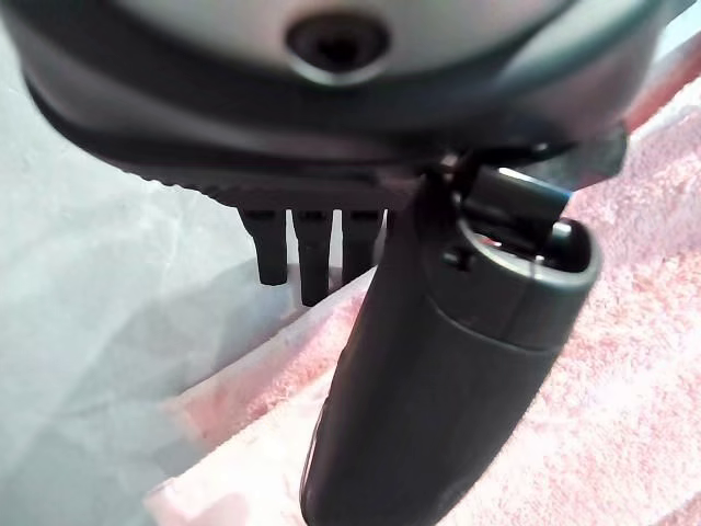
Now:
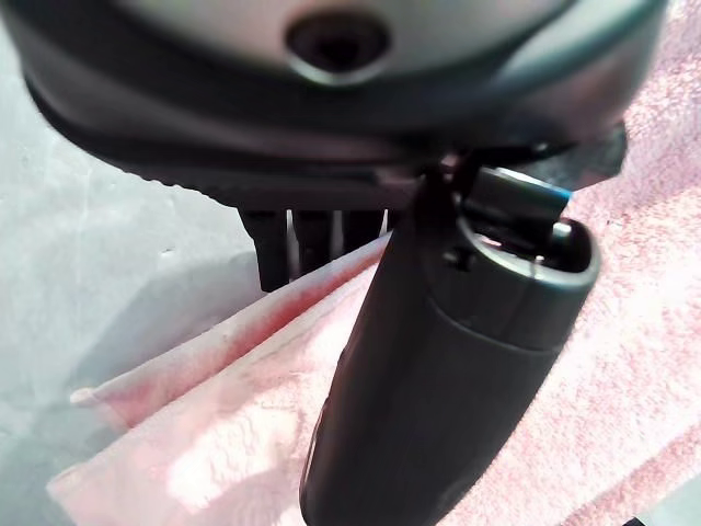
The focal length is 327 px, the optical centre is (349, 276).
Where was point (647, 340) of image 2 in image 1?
[573, 362]
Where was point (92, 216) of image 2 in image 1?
[36, 255]
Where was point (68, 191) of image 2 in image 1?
[14, 233]
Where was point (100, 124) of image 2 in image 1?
on the gripper
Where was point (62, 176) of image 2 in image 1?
[9, 221]
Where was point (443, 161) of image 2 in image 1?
on the gripper
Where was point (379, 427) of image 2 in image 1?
on the gripper
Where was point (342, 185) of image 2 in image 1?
on the gripper
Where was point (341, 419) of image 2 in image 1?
on the gripper
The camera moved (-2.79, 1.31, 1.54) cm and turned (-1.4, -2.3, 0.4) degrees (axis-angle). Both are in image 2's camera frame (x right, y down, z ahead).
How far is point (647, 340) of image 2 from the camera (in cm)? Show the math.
Same point in image 1: (573, 362)
Lens distortion: small
Corrected for the turn = (573, 362) rotated by (1.4, 2.3, -0.4) degrees = (592, 354)
Shift in x = 592 − 647 = -55 px
Pixels from centre = 592 − 349 = 243 px
Depth = (focal length × move right − pixels from centre × move ahead) / shift = (327 × (-2.79) − 243 × 1.54) / (-55) = (-912.33 − 374.22) / (-55) = -1286.55 / (-55) = 23.4 cm
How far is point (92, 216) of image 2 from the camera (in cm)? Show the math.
Same point in image 1: (36, 255)
Lens distortion: small
Corrected for the turn = (36, 255) rotated by (1.4, 2.3, -0.4) degrees = (60, 250)
Shift in y = 250 − 216 = 34 px
Pixels from centre = 250 − 276 = -26 px
Depth = (focal length × move down − pixels from centre × move ahead) / shift = (327 × 1.31 − (-26) × 1.54) / 34 = (428.37 − (-40.04)) / 34 = 468.41 / 34 = 13.8 cm
